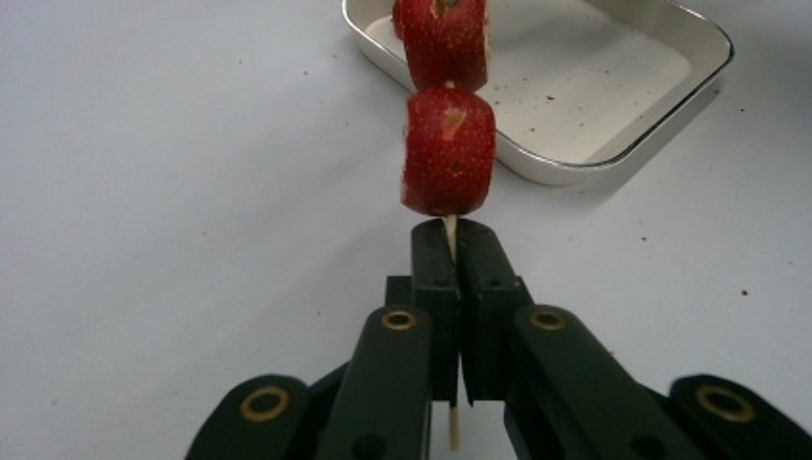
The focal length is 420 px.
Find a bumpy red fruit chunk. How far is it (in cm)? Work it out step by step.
Position in the image: (449, 129)
Opposite edges: (445, 216), (452, 88)
Apparent span = sqrt((452 - 445)^2 + (216 - 88)^2) = 128 px
Real span: about 2.5 cm
Depth = focal length * real span / apparent span = 420 * 2.5 / 128 = 8.2 cm
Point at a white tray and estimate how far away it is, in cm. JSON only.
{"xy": [604, 62], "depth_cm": 21.1}
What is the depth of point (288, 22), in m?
0.217
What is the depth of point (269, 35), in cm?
20.9
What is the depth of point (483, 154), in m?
0.078
